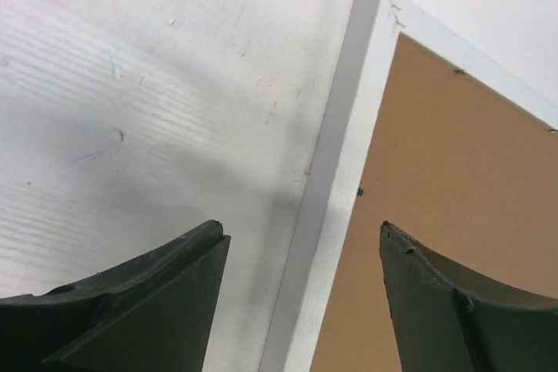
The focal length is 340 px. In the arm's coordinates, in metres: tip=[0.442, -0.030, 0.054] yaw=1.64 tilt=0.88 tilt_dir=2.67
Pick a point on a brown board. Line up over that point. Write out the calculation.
Brown board: at (504, 197)
Going straight down, the gripper lands at: (261, 209)
Gap right in the picture ≈ 0.229 m
Gap up in the picture ≈ -0.013 m (as if seen from straight overhead; perspective puts the point's pixel above the landing spot)
Picture right, in the arm's axes = (cos(yaw), sin(yaw)) = (cos(1.64), sin(1.64)) = (-0.069, 0.998)
Picture up, in the arm's axes = (-sin(yaw), cos(yaw)) = (-0.998, -0.069)
Move = gap right × picture right + gap up × picture up = 0.229 × (-0.069, 0.998) + (-0.013) × (-0.998, -0.069) = (-0.003, 0.229) m
Target = tip + move = (0.442, -0.030) + (-0.003, 0.229) = (0.439, 0.199) m
Distance to move = √((-0.003)² + 0.229²) = 0.229 m
Lined up already (within 0.02 m)? 0.229 ≥ 0.02, so no
